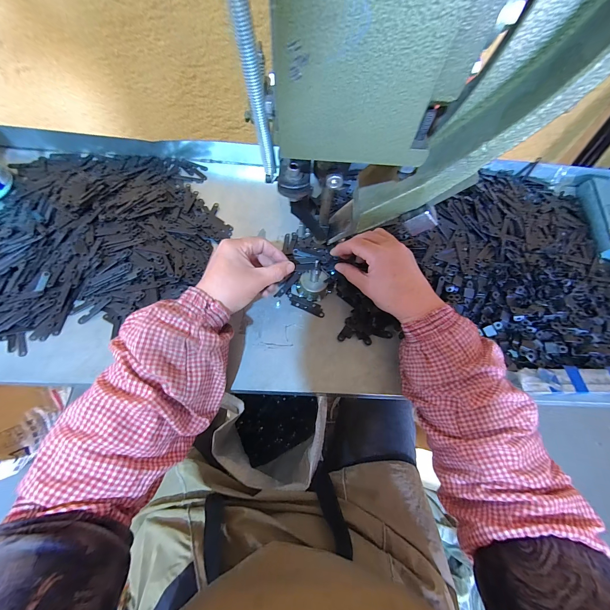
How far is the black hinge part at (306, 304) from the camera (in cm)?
38.4
